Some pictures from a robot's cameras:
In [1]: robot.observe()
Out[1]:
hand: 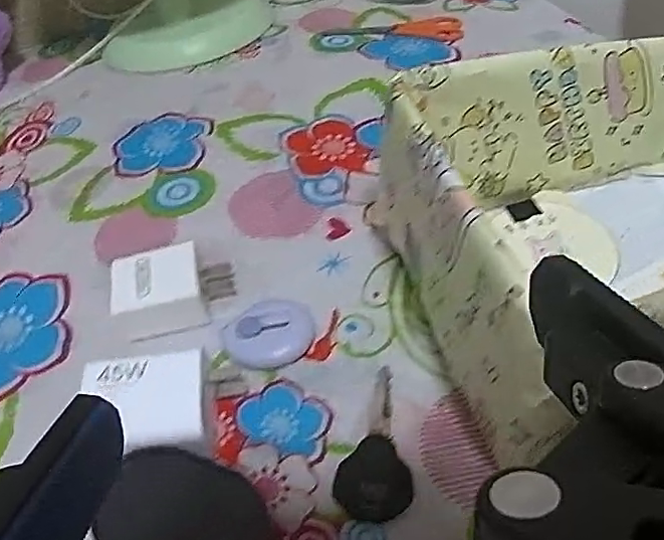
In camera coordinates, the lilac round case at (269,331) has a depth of 285 mm.
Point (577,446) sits 70 mm from the camera.
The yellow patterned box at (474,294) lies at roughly 199 mm from the camera.
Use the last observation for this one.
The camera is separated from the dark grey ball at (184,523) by 212 mm.
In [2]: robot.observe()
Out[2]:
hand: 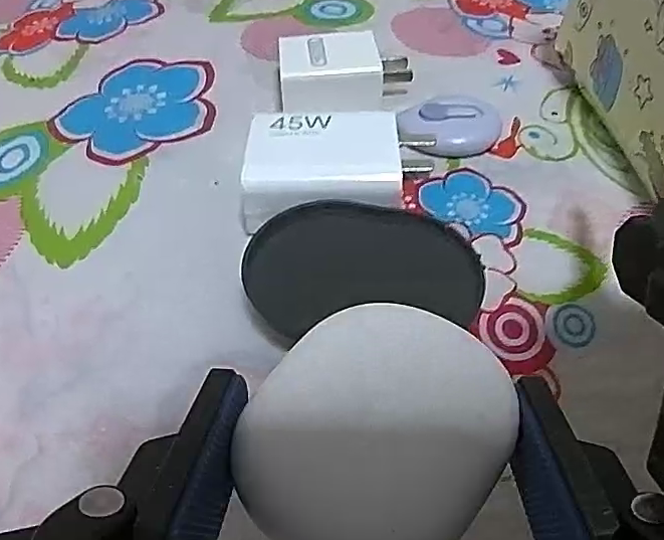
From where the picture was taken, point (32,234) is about 229 mm away.
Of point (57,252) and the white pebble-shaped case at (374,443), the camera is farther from point (57,252).
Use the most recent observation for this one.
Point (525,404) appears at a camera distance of 106 mm.
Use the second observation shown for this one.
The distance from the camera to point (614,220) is 226 mm.
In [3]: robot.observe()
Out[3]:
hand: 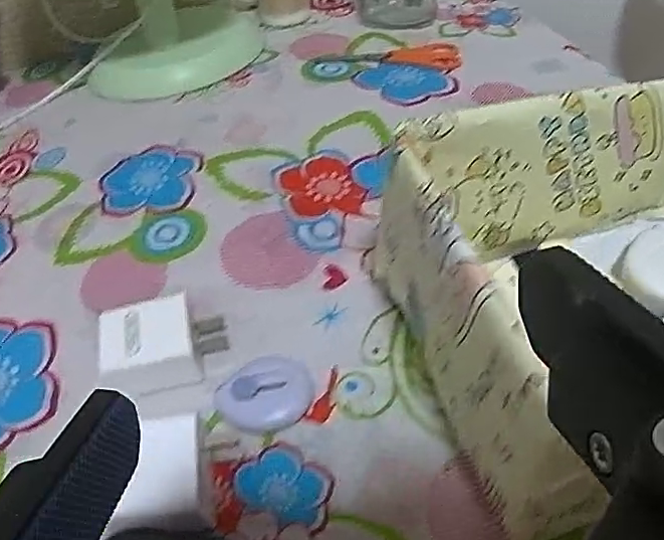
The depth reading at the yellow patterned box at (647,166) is 294 mm.
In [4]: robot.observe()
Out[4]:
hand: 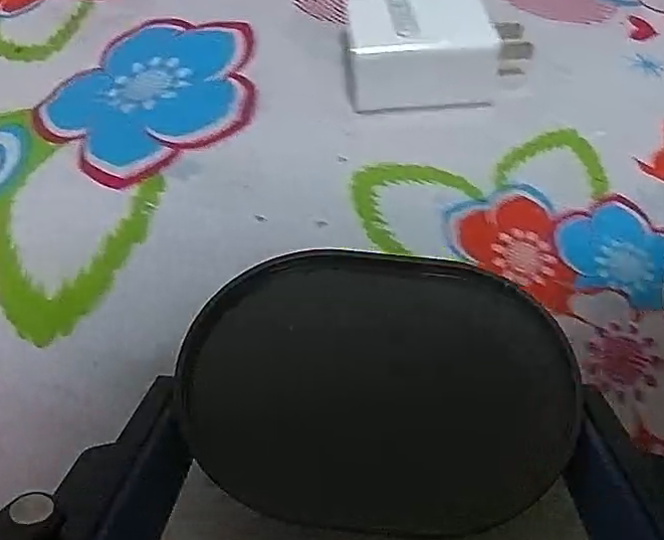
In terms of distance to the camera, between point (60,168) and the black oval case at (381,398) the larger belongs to point (60,168).
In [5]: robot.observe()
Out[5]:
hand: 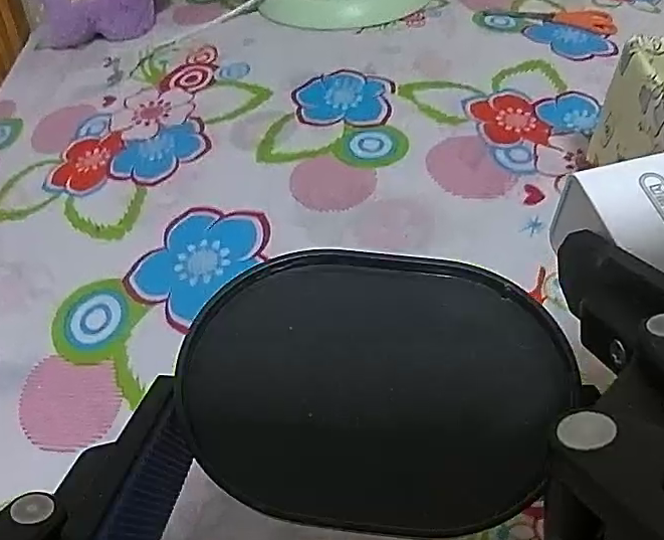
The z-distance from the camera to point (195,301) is 319 mm.
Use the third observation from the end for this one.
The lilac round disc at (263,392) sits 271 mm from the camera.
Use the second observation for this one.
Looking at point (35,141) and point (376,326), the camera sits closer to point (376,326).
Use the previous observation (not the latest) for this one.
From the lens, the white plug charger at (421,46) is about 174 mm away.
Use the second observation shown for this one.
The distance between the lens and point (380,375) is 104 mm.
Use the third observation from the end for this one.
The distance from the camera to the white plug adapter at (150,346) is 276 mm.
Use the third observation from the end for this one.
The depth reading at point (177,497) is 219 mm.
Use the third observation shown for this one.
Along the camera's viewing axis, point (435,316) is 234 mm out.
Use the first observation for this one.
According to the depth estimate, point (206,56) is 517 mm from the camera.
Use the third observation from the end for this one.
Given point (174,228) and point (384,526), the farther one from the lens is point (174,228).
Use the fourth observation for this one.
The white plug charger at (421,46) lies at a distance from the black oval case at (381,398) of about 111 mm.
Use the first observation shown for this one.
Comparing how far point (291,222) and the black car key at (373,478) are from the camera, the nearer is the black car key at (373,478).
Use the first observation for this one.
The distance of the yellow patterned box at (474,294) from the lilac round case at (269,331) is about 116 mm.
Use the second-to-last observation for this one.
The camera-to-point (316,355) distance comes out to 115 mm.
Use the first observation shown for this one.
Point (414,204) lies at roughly 251 mm from the camera.
